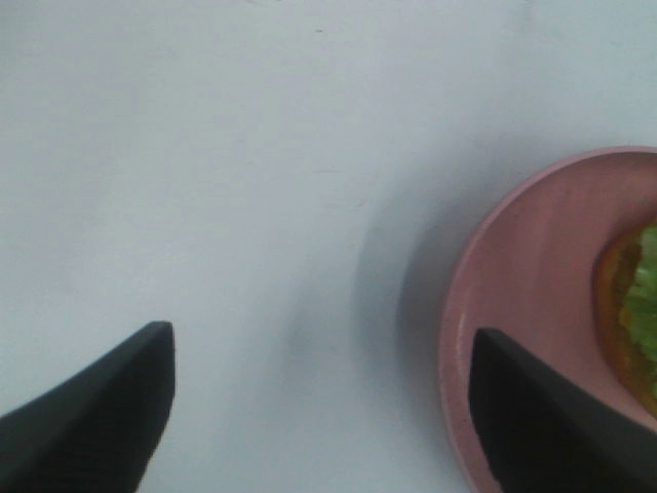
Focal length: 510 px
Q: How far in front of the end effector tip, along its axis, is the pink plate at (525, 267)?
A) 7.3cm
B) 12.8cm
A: B
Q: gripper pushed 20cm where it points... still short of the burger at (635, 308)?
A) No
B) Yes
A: A
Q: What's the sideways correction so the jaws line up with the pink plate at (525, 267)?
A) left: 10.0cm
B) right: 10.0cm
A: B
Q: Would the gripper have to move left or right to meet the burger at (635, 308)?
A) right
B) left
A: A
